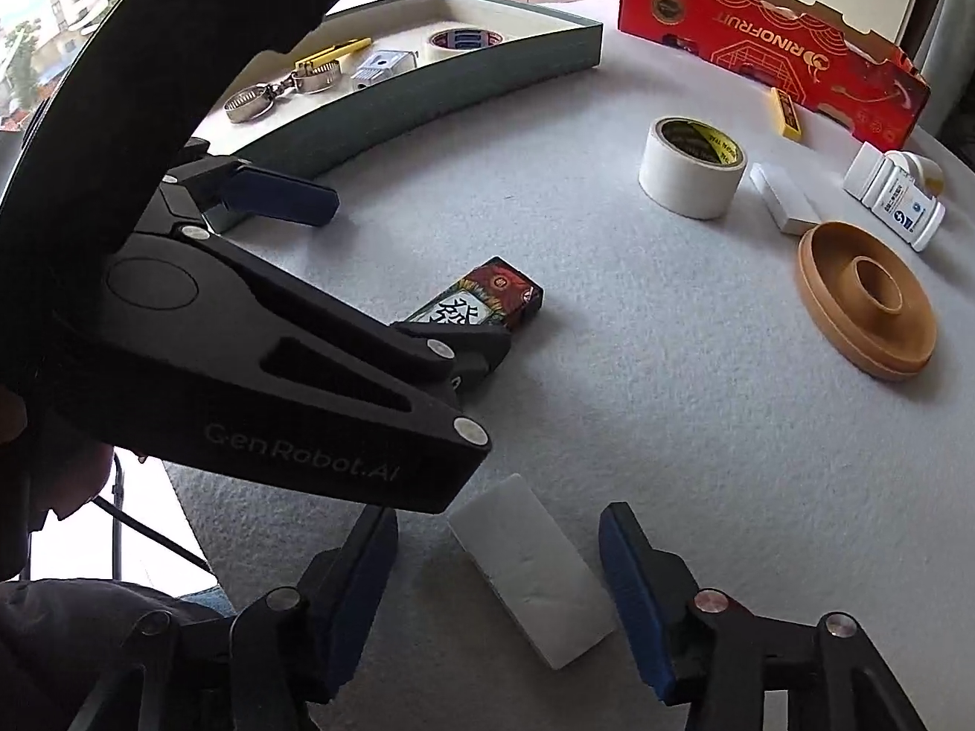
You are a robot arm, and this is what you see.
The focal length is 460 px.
- If a divider were set up midway between the white tape roll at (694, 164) and the white bottle at (863, 175), which compartment would the white tape roll end up in, from the camera's view: right or left?
- left
- To slide the white tape roll horizontally in the image until it touches the white bottle at (863, 175), which way does the white tape roll move, left or right?
- right
- Which half of the picture would contain the part of the shallow grey tray at (309, 138), right or left, after a flip that keeps the left and right edges where they are?
- left
